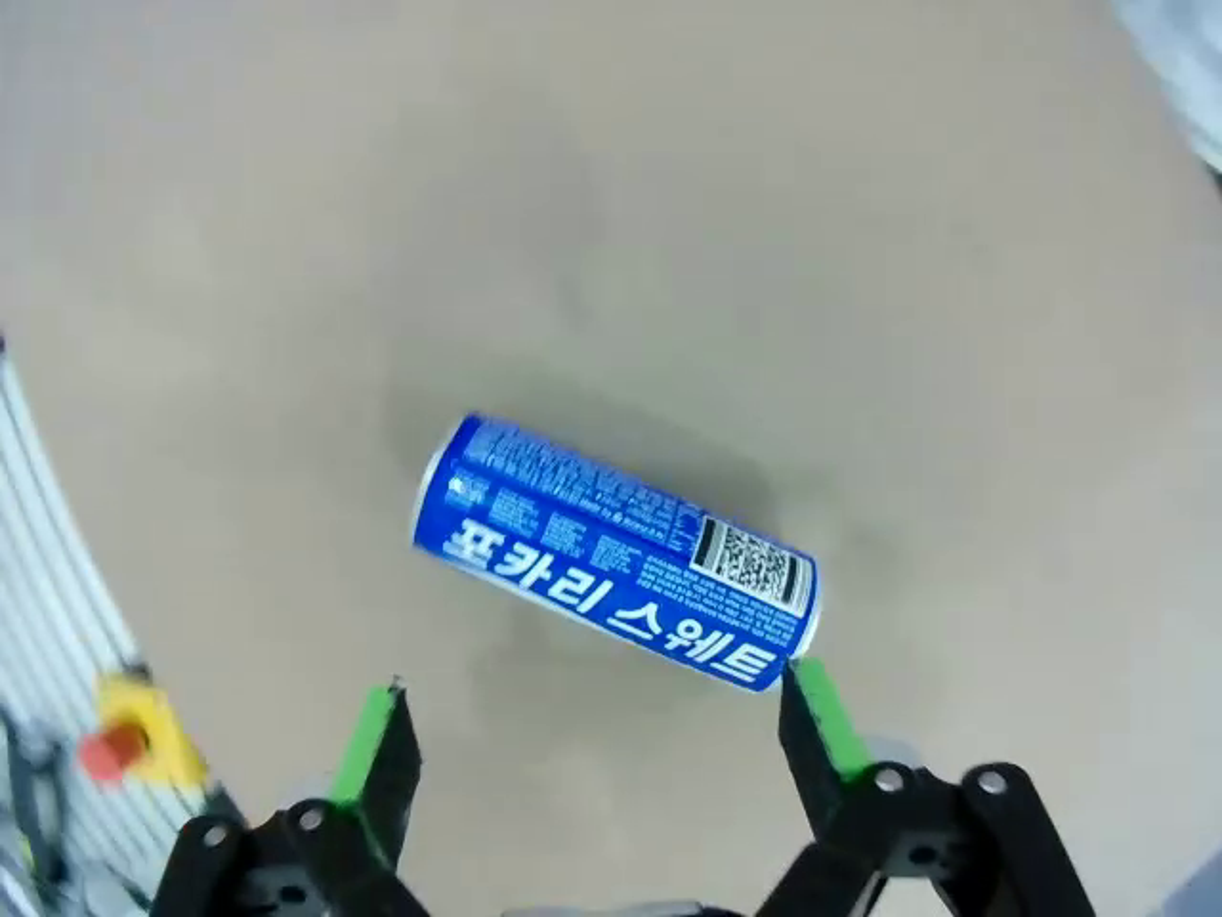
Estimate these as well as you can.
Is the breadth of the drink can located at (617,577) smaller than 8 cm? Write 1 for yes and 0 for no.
1

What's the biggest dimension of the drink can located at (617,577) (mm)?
129 mm

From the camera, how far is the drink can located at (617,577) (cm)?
20.0 cm

